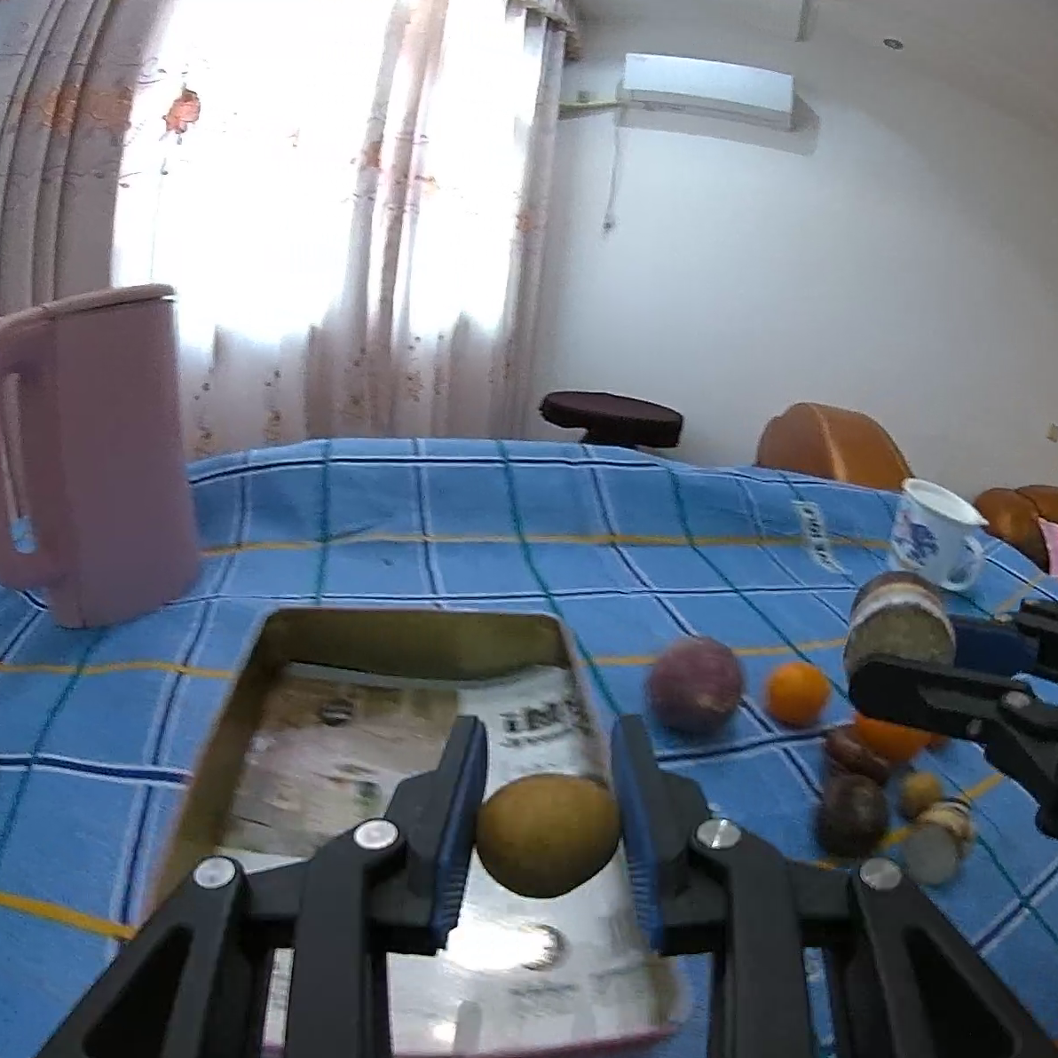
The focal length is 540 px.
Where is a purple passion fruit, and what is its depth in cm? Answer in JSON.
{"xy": [693, 686], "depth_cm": 24.8}
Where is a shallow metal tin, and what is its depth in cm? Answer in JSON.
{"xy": [279, 645], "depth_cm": 24.7}
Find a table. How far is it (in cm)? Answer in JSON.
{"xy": [474, 511], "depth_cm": 43.7}
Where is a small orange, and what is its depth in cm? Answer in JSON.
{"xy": [797, 692], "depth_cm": 27.0}
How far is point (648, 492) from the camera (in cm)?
48.0
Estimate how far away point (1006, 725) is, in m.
0.093
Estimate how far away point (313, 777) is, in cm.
21.1
